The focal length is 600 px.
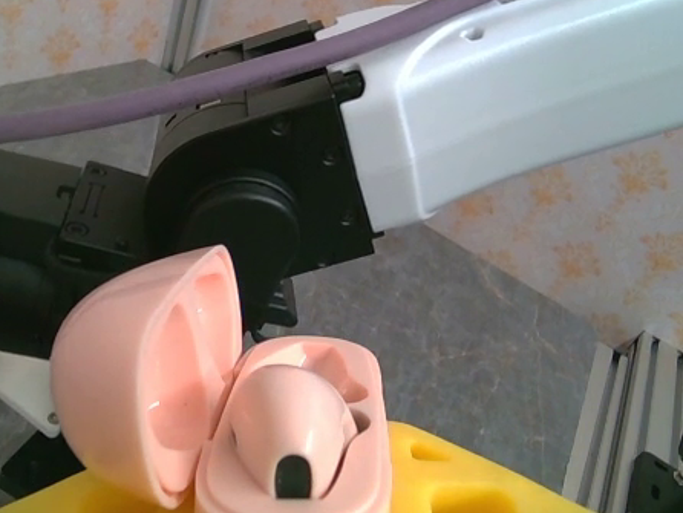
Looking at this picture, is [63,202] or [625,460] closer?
[63,202]

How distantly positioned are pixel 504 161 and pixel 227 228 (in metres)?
0.087

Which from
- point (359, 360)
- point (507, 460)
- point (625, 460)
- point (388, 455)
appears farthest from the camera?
point (625, 460)

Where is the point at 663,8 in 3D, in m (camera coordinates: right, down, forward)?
(0.087, -0.068, 0.169)

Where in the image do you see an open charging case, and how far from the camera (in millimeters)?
(281, 495), 56 millimeters

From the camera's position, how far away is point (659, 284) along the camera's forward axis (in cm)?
71.0

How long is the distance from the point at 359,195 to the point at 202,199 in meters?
0.046

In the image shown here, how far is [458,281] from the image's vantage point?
0.678m

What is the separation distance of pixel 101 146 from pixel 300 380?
2.099ft

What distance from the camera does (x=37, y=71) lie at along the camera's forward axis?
0.697 meters

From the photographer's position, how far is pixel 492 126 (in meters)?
0.179

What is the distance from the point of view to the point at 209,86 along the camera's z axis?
159 mm

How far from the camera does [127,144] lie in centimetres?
65.5

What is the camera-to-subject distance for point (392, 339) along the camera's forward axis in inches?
22.10

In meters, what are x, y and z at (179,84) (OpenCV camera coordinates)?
(-0.044, -0.046, 0.158)

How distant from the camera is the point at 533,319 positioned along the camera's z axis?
2.212 feet

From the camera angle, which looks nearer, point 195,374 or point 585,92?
point 195,374

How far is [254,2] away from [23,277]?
28.15 inches
